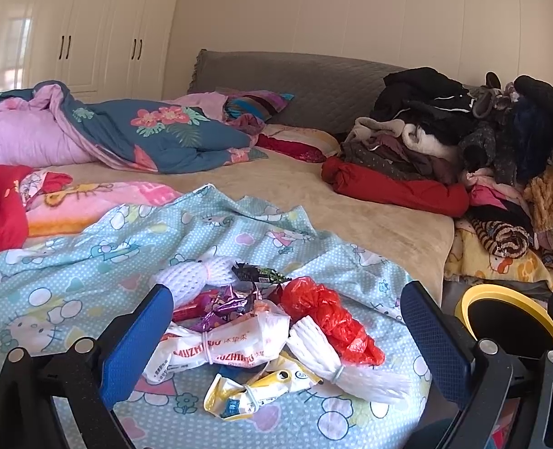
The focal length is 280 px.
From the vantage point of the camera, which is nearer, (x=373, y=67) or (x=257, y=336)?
(x=257, y=336)

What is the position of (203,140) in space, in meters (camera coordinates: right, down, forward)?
(-0.264, -0.299, 0.944)

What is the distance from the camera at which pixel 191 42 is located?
228.5 cm

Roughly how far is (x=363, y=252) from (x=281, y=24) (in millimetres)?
2031

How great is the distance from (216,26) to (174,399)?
2.763 meters

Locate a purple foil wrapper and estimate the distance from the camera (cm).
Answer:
(229, 307), 28.2 cm

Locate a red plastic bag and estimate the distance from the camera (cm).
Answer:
(331, 319), 29.8 cm

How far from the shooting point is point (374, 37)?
1454 mm

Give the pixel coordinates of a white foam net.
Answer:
(352,371)

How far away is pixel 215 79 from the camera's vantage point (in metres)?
1.958

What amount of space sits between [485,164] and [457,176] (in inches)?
5.41

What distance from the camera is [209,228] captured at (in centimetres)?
48.7

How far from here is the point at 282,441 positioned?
0.192 meters

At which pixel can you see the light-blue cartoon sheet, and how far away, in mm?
(57, 287), 291 mm

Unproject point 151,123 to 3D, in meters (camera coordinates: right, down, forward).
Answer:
(-0.446, -0.354, 0.876)

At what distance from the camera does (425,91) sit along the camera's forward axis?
1.007 meters

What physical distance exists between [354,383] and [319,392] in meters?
0.038

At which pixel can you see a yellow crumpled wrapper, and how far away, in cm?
[247, 391], 21.2 cm

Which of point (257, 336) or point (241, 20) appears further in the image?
point (241, 20)

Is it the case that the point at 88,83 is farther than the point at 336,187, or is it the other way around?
the point at 88,83

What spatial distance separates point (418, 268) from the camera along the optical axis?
1.684 feet

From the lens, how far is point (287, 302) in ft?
1.079
